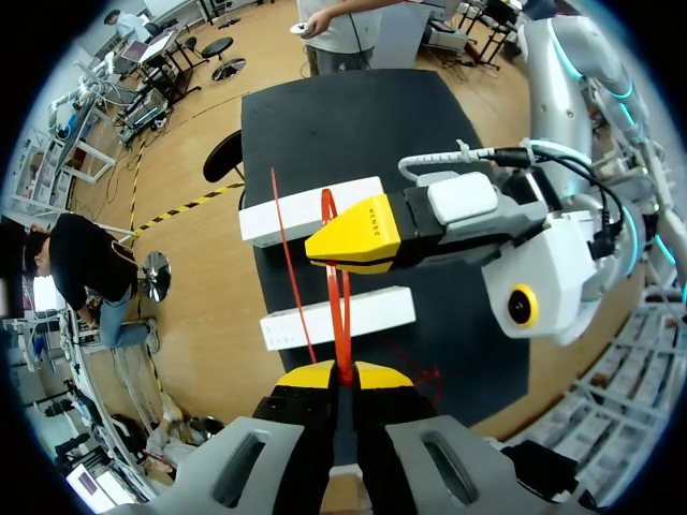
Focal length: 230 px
how far is it the black table @ [354, 129] to the point at [258, 394] ~1.514 m
Give the range difference of the point at [187, 381] relative to the point at [488, 321]. ~0.692 m
What's the camera depth reading for the black table @ [354, 129]? ~0.534 m
How far does the point at [221, 344] lie from the point of view of this shot? ~1.236 m
Give the depth of the point at [174, 324] relative to the camera. ~1.232 m
